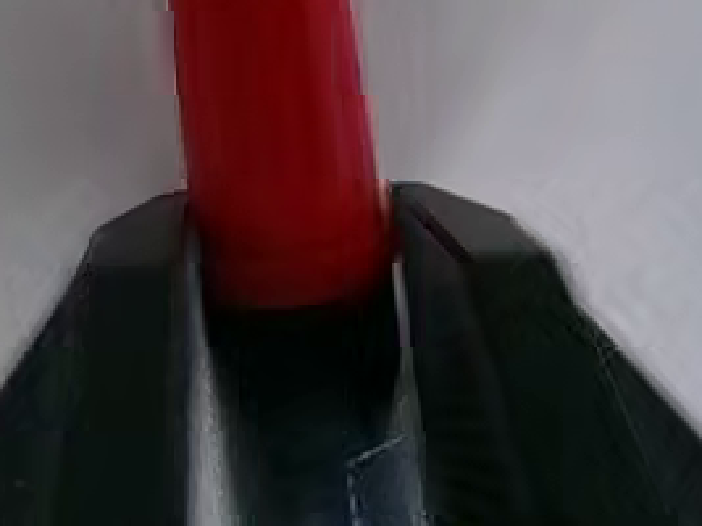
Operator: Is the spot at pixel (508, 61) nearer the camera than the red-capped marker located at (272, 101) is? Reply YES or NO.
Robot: NO
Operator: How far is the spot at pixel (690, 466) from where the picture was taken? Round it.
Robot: 3 inches
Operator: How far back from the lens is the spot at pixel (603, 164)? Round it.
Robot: 5 inches
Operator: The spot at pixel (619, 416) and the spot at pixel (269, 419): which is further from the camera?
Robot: the spot at pixel (269, 419)
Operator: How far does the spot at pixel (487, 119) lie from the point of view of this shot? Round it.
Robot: 5 inches
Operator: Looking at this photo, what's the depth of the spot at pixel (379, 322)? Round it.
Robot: 4 inches
